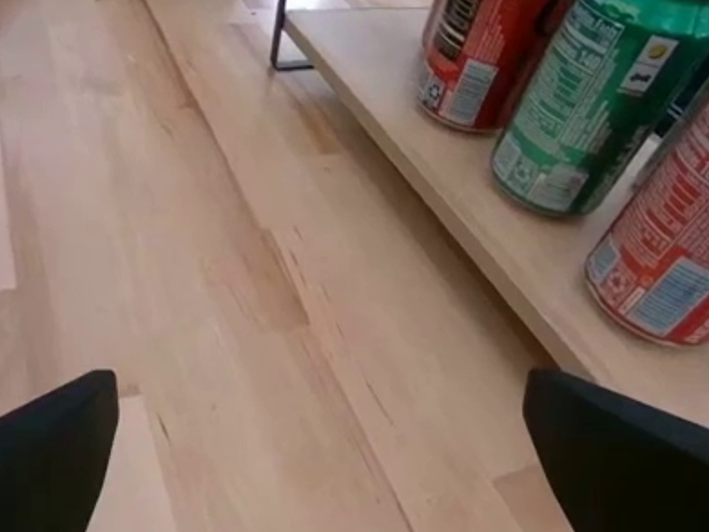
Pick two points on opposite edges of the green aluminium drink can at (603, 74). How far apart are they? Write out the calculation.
Real size: about 6.0 cm
Edges: (551, 39), (661, 113)
Size in the image = sqrt((661 - 551)^2 + (113 - 39)^2) = 133 px
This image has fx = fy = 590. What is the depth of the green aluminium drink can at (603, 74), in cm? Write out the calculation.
Distance from the camera = focal length * real size / size in the image = 590 * 6.0 / 133 = 26.6 cm
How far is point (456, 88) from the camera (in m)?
0.349
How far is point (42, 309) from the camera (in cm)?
28.9
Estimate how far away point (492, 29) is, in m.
0.319
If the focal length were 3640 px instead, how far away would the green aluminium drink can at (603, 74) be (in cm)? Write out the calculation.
Distance from the camera = focal length * real size / size in the image = 3640 * 6.0 / 133 = 164.2 cm
